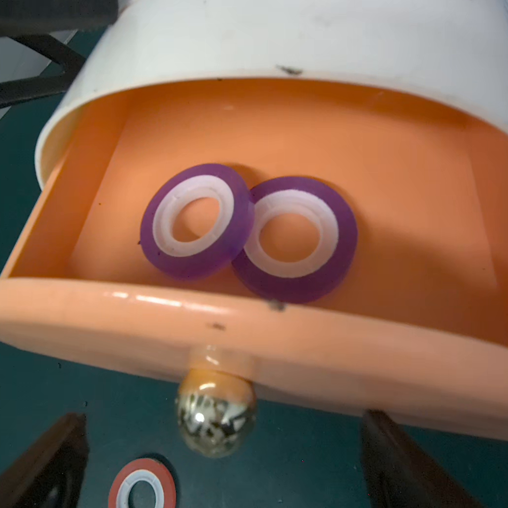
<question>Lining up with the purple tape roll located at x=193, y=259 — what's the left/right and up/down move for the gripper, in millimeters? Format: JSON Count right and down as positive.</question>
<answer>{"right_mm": -12, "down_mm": -28}</answer>
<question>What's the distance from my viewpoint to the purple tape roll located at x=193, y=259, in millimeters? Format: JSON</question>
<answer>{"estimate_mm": 128}</answer>
